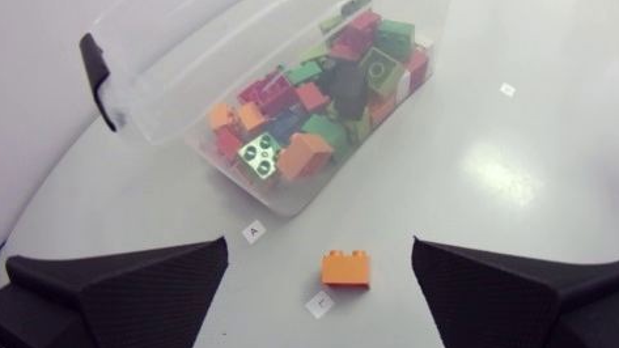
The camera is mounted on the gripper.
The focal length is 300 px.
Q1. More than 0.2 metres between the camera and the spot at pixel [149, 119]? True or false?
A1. false

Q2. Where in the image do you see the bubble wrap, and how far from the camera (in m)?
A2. I don't see the bubble wrap anywhere in the frame.

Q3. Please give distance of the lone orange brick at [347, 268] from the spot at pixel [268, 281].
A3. Around 0.073 metres.

